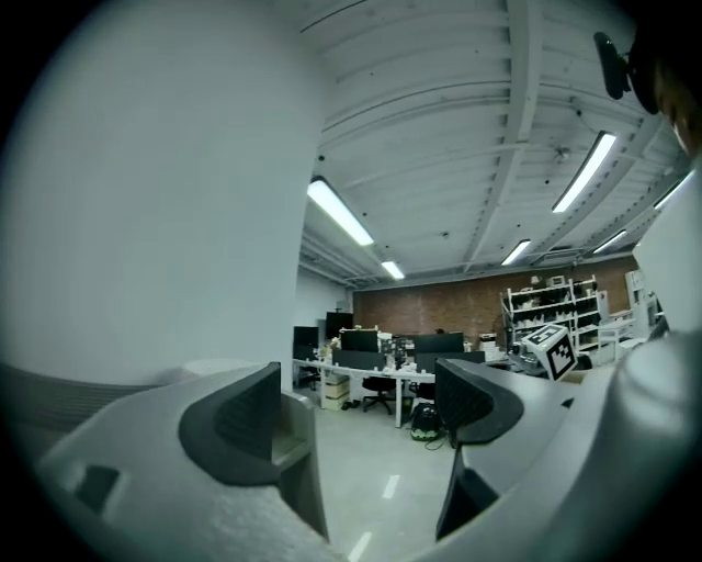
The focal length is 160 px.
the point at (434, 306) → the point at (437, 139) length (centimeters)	417.7
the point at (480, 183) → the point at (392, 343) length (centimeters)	237.2
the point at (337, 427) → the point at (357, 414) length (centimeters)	46.9
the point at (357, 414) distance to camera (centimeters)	212.5
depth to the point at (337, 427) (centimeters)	175.1
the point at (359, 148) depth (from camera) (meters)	1.285
